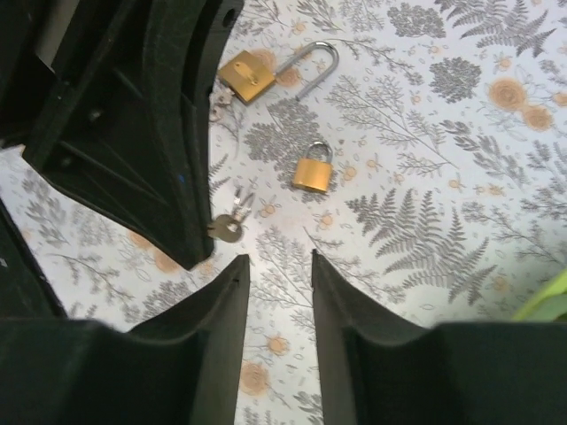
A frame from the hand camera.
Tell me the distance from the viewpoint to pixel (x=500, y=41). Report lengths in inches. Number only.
16
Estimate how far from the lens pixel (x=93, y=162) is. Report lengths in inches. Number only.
6
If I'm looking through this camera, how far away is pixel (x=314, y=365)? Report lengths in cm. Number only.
33
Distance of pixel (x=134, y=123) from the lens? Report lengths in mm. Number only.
136
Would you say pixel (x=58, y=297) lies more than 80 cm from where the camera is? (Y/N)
N
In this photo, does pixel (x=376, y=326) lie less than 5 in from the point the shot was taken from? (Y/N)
Y
